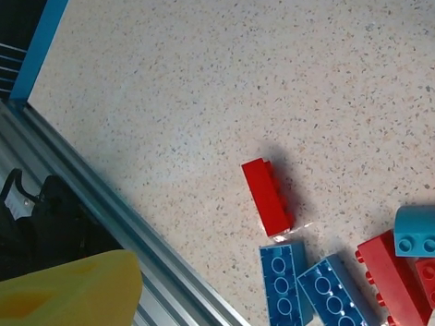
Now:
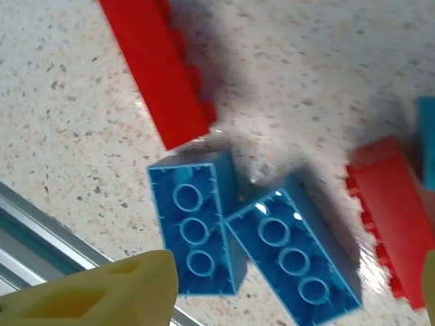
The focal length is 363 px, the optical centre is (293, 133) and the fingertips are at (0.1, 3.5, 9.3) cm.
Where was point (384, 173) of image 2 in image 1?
[372, 246]
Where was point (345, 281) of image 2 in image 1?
[363, 317]
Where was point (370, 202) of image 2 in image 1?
[367, 264]
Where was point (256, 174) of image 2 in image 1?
[317, 255]
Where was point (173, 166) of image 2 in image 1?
[271, 247]
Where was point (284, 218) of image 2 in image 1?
[329, 277]
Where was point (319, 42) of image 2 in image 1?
[345, 180]
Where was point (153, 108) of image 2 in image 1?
[263, 216]
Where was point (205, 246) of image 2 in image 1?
[287, 295]
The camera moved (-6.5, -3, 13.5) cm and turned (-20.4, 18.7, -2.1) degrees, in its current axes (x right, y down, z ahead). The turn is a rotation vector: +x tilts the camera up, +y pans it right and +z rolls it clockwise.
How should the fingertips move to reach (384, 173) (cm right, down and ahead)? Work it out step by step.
Match in image 1: (372, 246)
Lens distortion: small
Corrected for the turn = (372, 246) rotated by (20.4, -18.7, 2.1) degrees = (248, 112)
Shift in x = 248 - 384 = -136 px
Pixels from centre = 248 - 293 = -45 px
Depth = (focal length * move right - pixels from centre * move ahead) / shift = (363 * (-6.5) - (-45) * 13.5) / (-136) = (-2359.5 - (-607.5)) / (-136) = -1752 / (-136) = 12.9 cm
Right of the camera = (x - centre x) * depth / focal length = (384 - 293) * 12.9 / 363 = 3.2 cm
Down from the camera = (y - centre y) * depth / focal length = (173 - 133) * 12.9 / 363 = 1.4 cm
From the fingertips = (right, down, depth) - fingertips = (3.2, 1.4, 12.9) - (0.1, 3.5, 9.3) = (3.1, -2.1, 3.6) cm
Would closing now pinch that exact spot? no
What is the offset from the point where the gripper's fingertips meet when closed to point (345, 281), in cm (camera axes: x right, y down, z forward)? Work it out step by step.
Match in image 1: (363, 317)
Lens distortion: small
Corrected for the turn = (363, 317) rotated by (20.4, -18.7, 2.1) degrees = (237, 173)
Shift in x = 237 - 345 = -108 px
Pixels from centre = 237 - 293 = -56 px
Depth = (focal length * move right - pixels from centre * move ahead) / shift = (363 * (-6.5) - (-56) * 13.5) / (-108) = (-2359.5 - (-756)) / (-108) = -1603.5 / (-108) = 14.8 cm
Right of the camera = (x - centre x) * depth / focal length = (345 - 293) * 14.8 / 363 = 2.1 cm
Down from the camera = (y - centre y) * depth / focal length = (281 - 133) * 14.8 / 363 = 6.0 cm
From the fingertips = (right, down, depth) - fingertips = (2.1, 6.0, 14.8) - (0.1, 3.5, 9.3) = (2.0, 2.5, 5.5) cm
Would closing now pinch that exact spot? no
